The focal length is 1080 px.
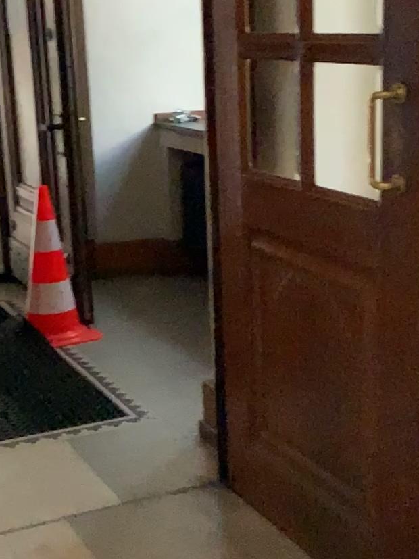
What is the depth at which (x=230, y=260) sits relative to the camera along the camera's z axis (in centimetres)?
324

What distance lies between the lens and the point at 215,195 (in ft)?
10.9

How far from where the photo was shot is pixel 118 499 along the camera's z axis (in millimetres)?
3461

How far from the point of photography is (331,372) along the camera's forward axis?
284 centimetres

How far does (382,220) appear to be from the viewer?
2507 mm

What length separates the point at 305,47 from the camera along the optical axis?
2797 mm

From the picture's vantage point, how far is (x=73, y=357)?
4.92 meters
